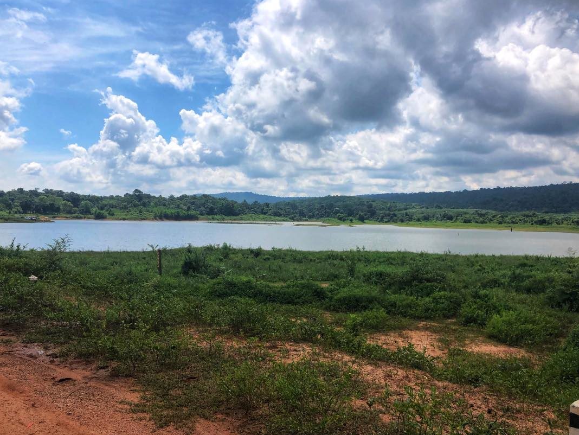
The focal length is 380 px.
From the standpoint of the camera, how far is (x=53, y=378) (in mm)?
5598

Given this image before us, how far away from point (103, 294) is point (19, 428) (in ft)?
24.2

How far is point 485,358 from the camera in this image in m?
7.44

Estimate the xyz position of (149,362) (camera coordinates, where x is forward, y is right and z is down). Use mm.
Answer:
(6215, -2307, 2392)

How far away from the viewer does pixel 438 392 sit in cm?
558

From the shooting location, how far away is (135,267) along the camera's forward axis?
714 inches

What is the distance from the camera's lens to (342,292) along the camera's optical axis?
1241 cm

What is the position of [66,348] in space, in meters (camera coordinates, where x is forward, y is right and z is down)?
(6.73, -3.98, 2.34)

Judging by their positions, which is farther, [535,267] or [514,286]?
[535,267]

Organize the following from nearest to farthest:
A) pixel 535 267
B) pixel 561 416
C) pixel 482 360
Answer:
pixel 561 416 → pixel 482 360 → pixel 535 267

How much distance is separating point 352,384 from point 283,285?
8556mm

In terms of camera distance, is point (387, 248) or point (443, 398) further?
point (387, 248)

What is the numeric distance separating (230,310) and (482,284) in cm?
1156

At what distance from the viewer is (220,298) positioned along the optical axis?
1233cm

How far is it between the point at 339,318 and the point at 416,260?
1333cm

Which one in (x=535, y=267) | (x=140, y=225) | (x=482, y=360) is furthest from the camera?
(x=140, y=225)

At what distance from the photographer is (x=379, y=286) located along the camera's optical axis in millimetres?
14556

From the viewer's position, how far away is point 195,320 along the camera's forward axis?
30.5 ft

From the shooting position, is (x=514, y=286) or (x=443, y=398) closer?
(x=443, y=398)

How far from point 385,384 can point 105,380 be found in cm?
418

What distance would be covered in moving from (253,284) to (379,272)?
5767 mm

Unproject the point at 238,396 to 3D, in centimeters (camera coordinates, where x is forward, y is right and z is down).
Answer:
(483, -66, 229)

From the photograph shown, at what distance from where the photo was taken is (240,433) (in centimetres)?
428
